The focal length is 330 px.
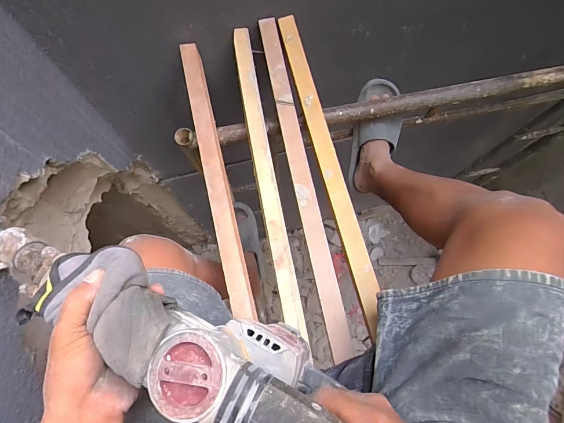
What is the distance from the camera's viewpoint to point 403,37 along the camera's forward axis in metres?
0.959

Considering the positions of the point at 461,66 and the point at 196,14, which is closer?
the point at 196,14

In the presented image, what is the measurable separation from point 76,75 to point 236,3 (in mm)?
425

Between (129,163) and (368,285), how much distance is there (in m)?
0.876

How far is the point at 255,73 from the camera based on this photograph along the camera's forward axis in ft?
2.450

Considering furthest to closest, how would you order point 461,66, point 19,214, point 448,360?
1. point 461,66
2. point 19,214
3. point 448,360

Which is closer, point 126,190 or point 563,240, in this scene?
point 563,240

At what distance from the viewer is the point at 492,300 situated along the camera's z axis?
365 mm

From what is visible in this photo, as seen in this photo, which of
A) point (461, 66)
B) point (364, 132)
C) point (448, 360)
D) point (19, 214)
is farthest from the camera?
point (461, 66)

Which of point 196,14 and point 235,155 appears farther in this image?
point 235,155

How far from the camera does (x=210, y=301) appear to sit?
0.513 metres

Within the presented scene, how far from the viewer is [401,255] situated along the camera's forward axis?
7.960ft

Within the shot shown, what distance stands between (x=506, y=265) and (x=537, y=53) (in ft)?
3.911

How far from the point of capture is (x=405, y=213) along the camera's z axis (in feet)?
2.112

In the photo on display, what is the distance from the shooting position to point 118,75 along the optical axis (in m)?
0.843

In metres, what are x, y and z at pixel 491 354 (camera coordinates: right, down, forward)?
(0.225, 0.153, 0.354)

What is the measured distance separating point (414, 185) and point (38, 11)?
2.649ft

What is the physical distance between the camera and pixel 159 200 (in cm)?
165.0

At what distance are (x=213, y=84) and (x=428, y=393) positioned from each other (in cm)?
81.8

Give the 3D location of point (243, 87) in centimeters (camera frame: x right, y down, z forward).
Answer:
(-8.4, -27.4, 72.9)

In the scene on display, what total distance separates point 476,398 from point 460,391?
0.051 feet

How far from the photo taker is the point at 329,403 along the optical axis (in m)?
0.275

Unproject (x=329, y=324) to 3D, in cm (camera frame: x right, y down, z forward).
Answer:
(8.1, 19.3, 56.5)
